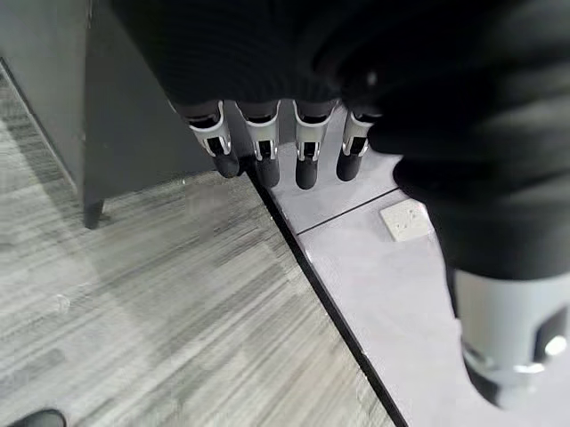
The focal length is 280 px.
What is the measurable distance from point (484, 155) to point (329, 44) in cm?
3.9

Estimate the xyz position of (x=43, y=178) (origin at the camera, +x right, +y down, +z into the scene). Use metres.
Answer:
(-0.484, -0.101, 0.548)

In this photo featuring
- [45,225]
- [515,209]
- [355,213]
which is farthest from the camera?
[355,213]

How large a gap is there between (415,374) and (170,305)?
0.66m

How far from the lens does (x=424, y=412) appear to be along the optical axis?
79.3 centimetres

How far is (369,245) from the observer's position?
28.51 inches

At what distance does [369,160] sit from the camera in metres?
0.65

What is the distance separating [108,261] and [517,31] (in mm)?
680

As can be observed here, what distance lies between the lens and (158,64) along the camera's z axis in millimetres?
76

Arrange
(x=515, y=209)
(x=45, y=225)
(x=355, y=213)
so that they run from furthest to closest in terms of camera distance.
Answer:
(x=355, y=213) > (x=45, y=225) > (x=515, y=209)

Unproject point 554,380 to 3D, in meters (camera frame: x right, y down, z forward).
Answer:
(0.518, 0.297, 0.544)

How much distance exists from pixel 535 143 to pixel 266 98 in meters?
0.07

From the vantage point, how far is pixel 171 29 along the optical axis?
0.212 feet

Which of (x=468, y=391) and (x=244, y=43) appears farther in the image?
(x=468, y=391)

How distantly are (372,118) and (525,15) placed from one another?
0.08 meters

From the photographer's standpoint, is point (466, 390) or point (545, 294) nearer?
point (545, 294)

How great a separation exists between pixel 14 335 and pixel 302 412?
65.5 cm

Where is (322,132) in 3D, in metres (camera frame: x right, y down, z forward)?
(0.017, -0.052, 0.151)

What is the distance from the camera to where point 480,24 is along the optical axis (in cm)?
4.3

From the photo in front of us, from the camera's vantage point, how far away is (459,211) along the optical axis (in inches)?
2.70

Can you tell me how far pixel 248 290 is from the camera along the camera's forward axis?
0.75 metres

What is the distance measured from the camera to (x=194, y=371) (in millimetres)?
621

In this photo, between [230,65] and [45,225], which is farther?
[45,225]
